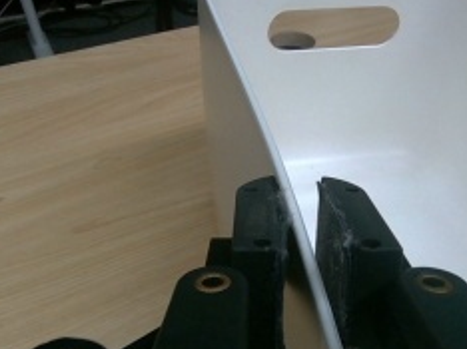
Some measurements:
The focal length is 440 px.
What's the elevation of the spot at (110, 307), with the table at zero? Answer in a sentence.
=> Measured up from the table, the spot at (110, 307) is at 0.000 m.
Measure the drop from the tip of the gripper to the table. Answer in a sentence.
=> The fingertips are 0.125 m off the table.
